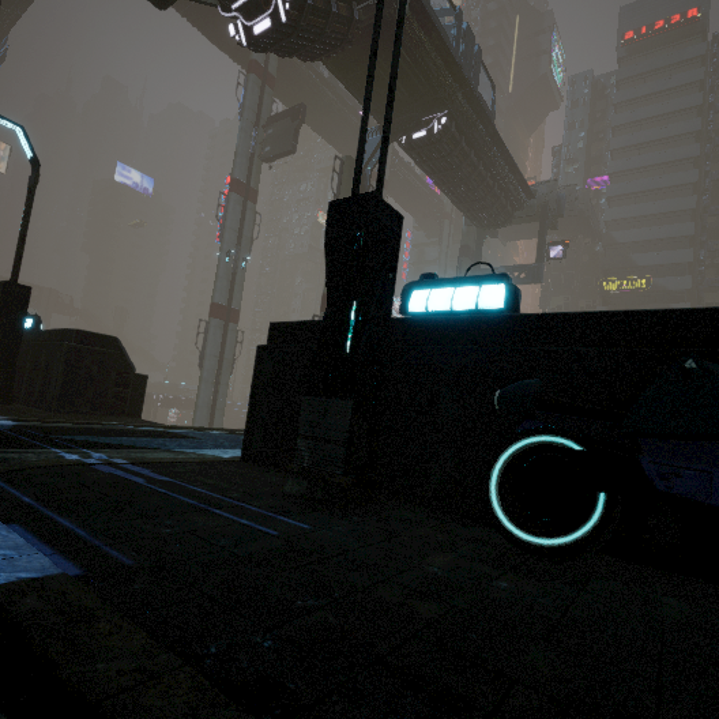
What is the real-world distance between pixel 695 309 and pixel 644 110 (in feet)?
210

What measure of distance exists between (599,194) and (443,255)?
70.3 ft

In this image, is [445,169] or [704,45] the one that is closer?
[445,169]

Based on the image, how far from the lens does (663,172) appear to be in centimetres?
4894

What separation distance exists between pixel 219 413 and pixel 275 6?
76.0 ft

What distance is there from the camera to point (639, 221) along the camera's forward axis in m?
49.6

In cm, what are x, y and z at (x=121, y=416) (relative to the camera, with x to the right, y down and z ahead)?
(-605, 147, 1139)

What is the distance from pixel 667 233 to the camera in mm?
47339

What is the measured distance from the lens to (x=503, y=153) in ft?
89.2

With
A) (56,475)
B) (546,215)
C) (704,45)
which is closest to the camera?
(56,475)

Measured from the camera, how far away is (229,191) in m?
31.7

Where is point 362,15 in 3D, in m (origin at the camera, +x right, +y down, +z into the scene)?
(0.18, -13.47, 17.72)

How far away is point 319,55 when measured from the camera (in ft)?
61.2

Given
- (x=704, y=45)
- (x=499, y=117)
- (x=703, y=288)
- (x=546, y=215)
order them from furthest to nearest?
(x=499, y=117) → (x=704, y=45) → (x=703, y=288) → (x=546, y=215)

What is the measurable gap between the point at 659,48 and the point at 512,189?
4172 cm

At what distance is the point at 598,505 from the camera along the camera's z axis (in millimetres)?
2722

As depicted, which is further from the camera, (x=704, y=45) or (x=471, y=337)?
(x=704, y=45)

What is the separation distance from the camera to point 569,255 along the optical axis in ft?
180

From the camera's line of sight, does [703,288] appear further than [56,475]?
Yes

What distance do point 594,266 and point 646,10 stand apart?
102 ft

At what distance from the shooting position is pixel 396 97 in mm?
22894

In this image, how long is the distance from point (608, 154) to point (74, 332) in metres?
64.7

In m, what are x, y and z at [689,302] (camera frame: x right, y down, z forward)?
(35.09, -5.95, 44.89)
